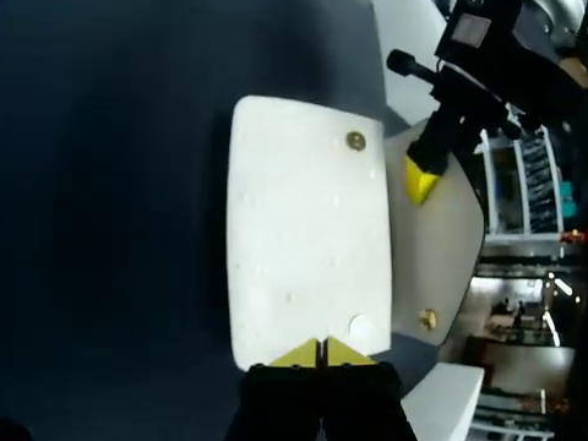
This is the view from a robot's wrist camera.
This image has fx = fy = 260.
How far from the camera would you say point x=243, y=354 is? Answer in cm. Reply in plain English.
Looks like 15.6 centimeters.
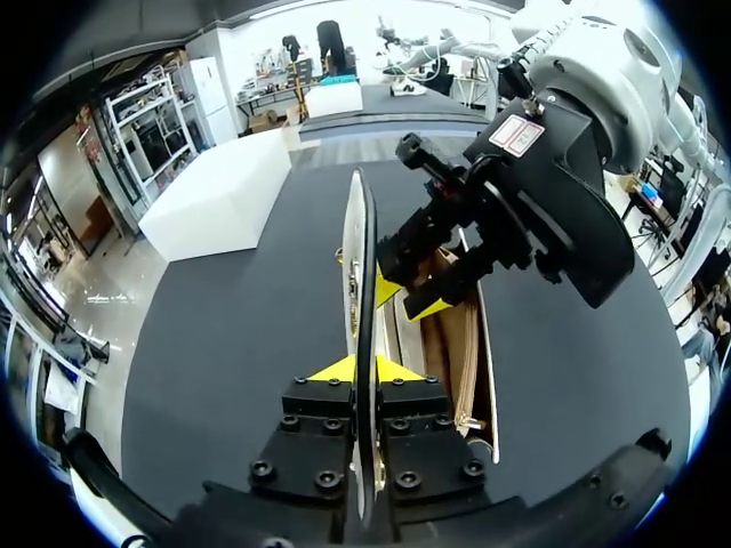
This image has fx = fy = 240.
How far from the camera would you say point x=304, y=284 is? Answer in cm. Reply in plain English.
Looks like 40.2 centimeters.
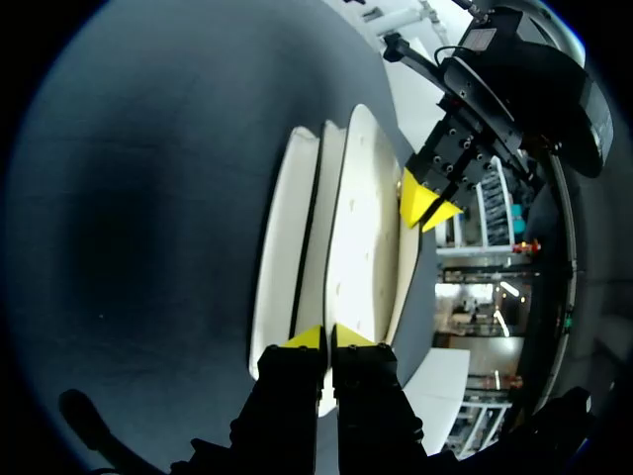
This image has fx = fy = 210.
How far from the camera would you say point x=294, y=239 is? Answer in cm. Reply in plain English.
Looks like 14.8 centimeters.
